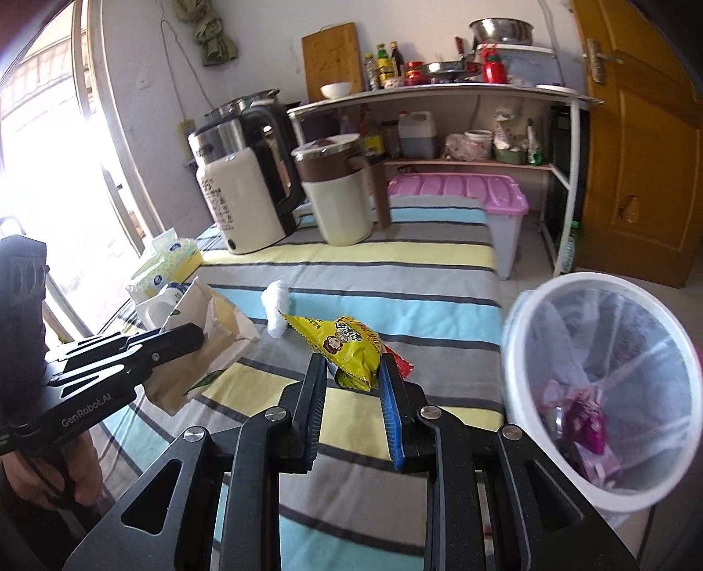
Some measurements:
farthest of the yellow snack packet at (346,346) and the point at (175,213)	point at (175,213)
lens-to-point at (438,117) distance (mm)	992
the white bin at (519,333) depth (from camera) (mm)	185
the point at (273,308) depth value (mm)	250
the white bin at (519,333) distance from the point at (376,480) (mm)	154
